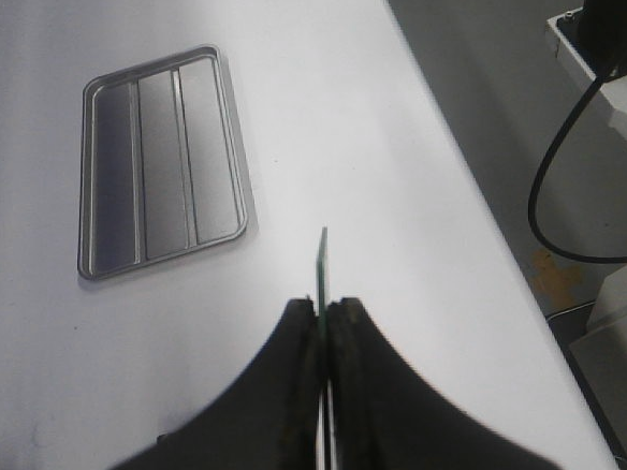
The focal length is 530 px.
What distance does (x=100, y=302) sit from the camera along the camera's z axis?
0.431 meters

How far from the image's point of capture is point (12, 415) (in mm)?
401

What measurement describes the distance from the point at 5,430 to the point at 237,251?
0.210 meters

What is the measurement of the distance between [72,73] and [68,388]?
34.6cm

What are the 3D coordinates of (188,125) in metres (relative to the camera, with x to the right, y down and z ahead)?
(-0.119, -0.105, 0.501)

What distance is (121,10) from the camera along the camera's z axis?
611 millimetres

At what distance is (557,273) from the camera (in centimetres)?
109.6

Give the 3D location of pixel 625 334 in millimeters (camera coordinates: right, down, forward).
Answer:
(428, 136, 726)

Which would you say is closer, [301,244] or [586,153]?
[301,244]

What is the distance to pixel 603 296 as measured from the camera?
890mm

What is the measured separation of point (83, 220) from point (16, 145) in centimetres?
14.8

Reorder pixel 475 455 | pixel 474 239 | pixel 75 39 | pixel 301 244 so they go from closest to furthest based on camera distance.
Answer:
pixel 475 455 → pixel 474 239 → pixel 301 244 → pixel 75 39

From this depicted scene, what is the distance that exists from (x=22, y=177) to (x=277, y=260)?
0.926ft

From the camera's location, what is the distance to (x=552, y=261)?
111.0cm

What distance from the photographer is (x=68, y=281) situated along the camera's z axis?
44.7cm

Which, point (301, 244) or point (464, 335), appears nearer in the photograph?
point (464, 335)

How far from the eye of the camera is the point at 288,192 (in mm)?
443

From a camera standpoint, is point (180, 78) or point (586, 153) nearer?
point (180, 78)

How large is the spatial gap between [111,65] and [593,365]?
808 millimetres

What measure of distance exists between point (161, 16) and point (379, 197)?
1.165 ft

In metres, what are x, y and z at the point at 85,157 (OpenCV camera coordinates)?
(-0.214, -0.073, 0.498)

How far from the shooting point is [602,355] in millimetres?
797

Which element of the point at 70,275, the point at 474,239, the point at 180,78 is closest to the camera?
the point at 474,239
